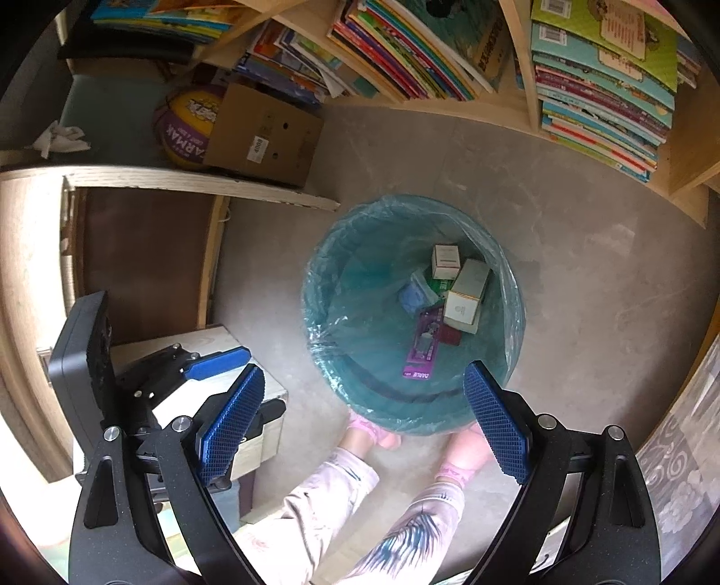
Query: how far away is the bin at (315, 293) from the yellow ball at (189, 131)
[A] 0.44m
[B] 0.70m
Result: [A]
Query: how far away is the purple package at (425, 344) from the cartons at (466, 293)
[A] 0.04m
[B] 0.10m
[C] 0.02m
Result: [B]
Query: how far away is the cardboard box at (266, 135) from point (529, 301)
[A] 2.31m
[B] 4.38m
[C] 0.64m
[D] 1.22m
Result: [C]
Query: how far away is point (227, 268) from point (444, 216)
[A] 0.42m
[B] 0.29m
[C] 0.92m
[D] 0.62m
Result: [C]
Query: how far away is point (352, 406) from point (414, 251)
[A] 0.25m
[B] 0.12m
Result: [A]
